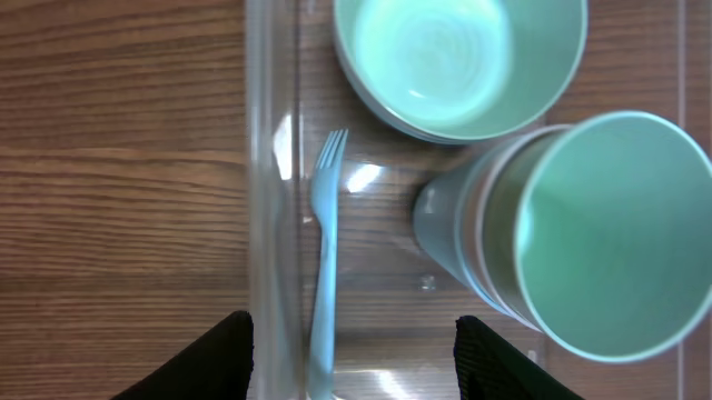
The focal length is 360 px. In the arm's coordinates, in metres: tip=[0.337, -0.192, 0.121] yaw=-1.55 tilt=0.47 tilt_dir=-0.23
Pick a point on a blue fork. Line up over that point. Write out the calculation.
Blue fork: at (327, 168)
Spot straight below the gripper: (329, 256)
Offset right in the picture ≈ -0.001 m
Offset up in the picture ≈ 0.054 m
Picture right, in the arm's axes = (cos(yaw), sin(yaw)) = (cos(-1.55), sin(-1.55)) = (0.021, -1.000)
Picture up, in the arm's axes = (-sin(yaw), cos(yaw)) = (1.000, 0.021)
Move = offset right * picture right + offset up * picture up = -0.001 * (0.021, -1.000) + 0.054 * (1.000, 0.021) = (0.054, 0.002) m
Goal = tip + move = (0.337, -0.192) + (0.054, 0.002) = (0.391, -0.190) m
Length of the move = sqrt(0.054^2 + 0.002^2) = 0.054 m
Already lined up (within 0.02 m)? 0.054 >= 0.02, so no
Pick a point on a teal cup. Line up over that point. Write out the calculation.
Teal cup: at (461, 66)
Spot straight below the gripper: (329, 256)
Offset right in the picture ≈ 0.073 m
Offset up in the picture ≈ 0.112 m
Picture right, in the arm's axes = (cos(yaw), sin(yaw)) = (cos(-1.55), sin(-1.55)) = (0.021, -1.000)
Picture up, in the arm's axes = (-sin(yaw), cos(yaw)) = (1.000, 0.021)
Move = offset right * picture right + offset up * picture up = 0.073 * (0.021, -1.000) + 0.112 * (1.000, 0.021) = (0.114, -0.071) m
Goal = tip + move = (0.337, -0.192) + (0.114, -0.071) = (0.451, -0.263) m
Length of the move = sqrt(0.114^2 + (-0.071)^2) = 0.134 m
Already lined up (within 0.02 m)? 0.134 >= 0.02, so no
